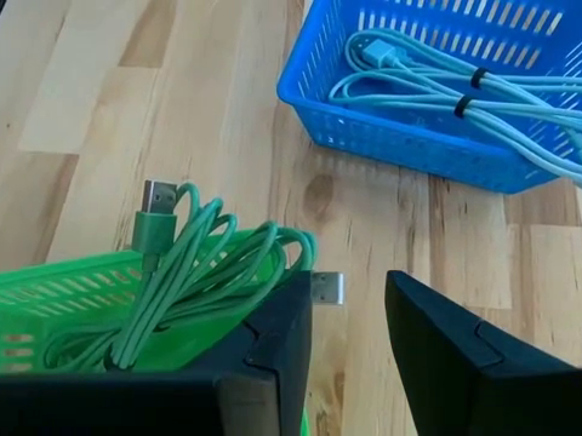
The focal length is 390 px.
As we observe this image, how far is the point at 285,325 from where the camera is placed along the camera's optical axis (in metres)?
0.073

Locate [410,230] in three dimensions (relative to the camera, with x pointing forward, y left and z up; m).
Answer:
(0.225, -0.070, -0.007)

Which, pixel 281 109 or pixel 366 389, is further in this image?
pixel 281 109

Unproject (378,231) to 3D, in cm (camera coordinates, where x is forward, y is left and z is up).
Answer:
(22.7, -5.2, -0.8)

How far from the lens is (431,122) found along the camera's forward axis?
0.242 metres

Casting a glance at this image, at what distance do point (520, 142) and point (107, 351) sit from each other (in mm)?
207

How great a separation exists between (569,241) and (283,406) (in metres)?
0.222

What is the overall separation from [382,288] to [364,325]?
0.88 inches

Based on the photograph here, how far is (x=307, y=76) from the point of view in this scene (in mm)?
219

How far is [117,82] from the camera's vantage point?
0.924ft

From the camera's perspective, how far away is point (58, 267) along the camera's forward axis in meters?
0.176

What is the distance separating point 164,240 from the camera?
0.500 feet

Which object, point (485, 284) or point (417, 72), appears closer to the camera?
point (485, 284)

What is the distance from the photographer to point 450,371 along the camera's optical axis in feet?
0.210

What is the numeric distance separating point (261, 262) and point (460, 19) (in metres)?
0.200

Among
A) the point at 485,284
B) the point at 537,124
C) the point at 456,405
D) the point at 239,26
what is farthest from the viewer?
the point at 239,26

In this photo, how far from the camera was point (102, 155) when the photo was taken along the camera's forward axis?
0.262m
